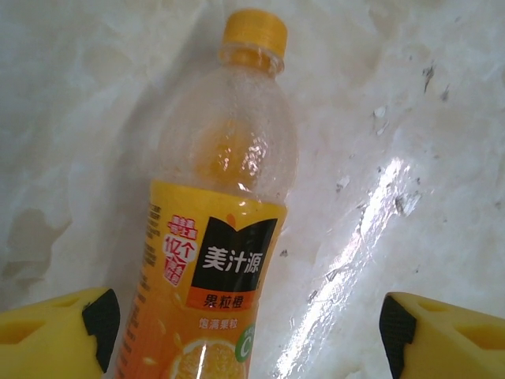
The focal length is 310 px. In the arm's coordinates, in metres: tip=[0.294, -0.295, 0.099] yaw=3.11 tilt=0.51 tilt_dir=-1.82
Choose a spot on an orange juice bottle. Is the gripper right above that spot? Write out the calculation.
Orange juice bottle: at (214, 268)
Where the gripper would land: (241, 284)
Gap right in the picture ~ -0.010 m
Gap up in the picture ~ 0.007 m
Picture right, in the arm's axes = (cos(yaw), sin(yaw)) = (cos(3.11), sin(3.11)) = (-1.000, 0.032)
Picture up, in the arm's axes = (-sin(yaw), cos(yaw)) = (-0.032, -1.000)
Move = gap right * picture right + gap up * picture up = -0.010 * (-1.000, 0.032) + 0.007 * (-0.032, -1.000) = (0.010, -0.007) m
New position = tip + move = (0.294, -0.295) + (0.010, -0.007) = (0.304, -0.302) m
Length of the move = sqrt(0.010**2 + (-0.007)**2) = 0.012 m
Lined up (within 0.02 m)? 0.012 < 0.02, so yes
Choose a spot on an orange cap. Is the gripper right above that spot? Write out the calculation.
Orange cap: at (254, 30)
Where the gripper would land: (241, 284)
Gap right in the picture ~ 0.007 m
Gap up in the picture ~ 0.106 m
Picture right, in the arm's axes = (cos(yaw), sin(yaw)) = (cos(3.11), sin(3.11)) = (-1.000, 0.032)
Picture up, in the arm's axes = (-sin(yaw), cos(yaw)) = (-0.032, -1.000)
Move = gap right * picture right + gap up * picture up = 0.007 * (-1.000, 0.032) + 0.106 * (-0.032, -1.000) = (-0.010, -0.106) m
New position = tip + move = (0.294, -0.295) + (-0.010, -0.106) = (0.284, -0.401) m
Length of the move = sqrt((-0.010)**2 + (-0.106)**2) = 0.106 m
Lined up (within 0.02 m)? 0.106 >= 0.02, so no
